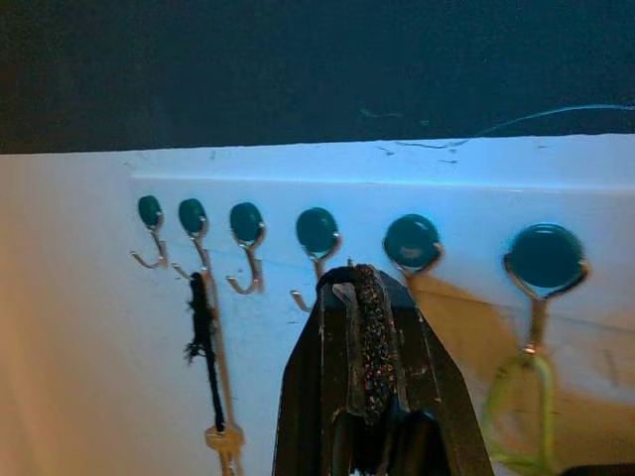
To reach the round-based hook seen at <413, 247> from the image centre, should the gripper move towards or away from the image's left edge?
Away from.
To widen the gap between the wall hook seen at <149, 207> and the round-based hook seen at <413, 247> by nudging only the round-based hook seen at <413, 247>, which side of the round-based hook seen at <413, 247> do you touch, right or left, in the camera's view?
Left.
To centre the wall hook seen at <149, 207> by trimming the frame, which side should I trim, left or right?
Right.
